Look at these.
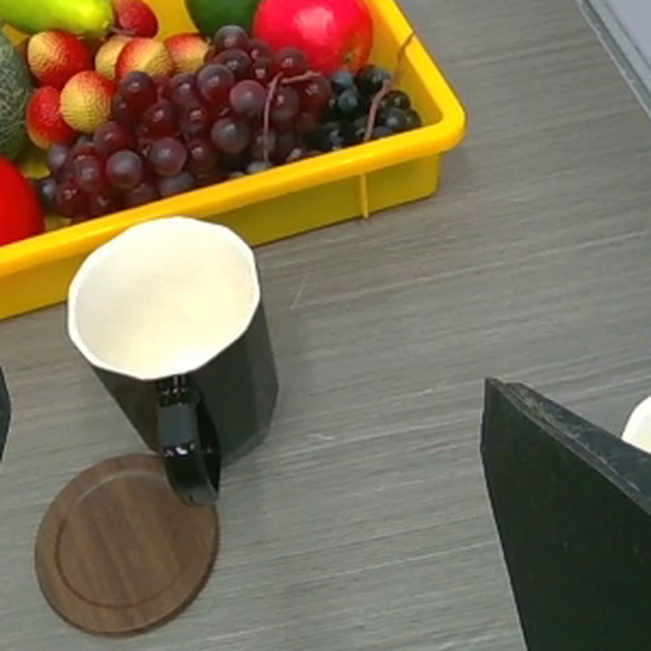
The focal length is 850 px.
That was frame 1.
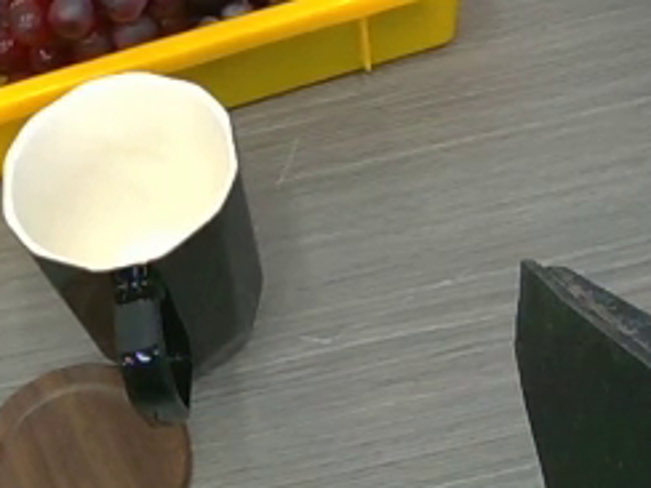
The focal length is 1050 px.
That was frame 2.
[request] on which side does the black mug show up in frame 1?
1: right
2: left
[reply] 2
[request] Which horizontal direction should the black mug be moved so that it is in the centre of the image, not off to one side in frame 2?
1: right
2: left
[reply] 1
